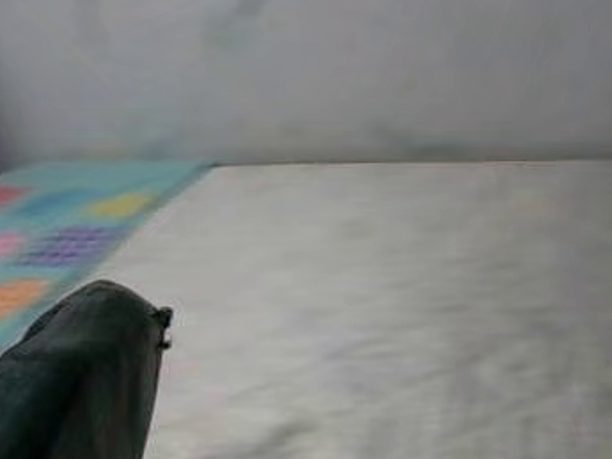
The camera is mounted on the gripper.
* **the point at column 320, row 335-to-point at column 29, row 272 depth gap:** 27.8 cm
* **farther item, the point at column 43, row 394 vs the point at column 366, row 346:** the point at column 366, row 346
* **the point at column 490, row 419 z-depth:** 69.3 cm
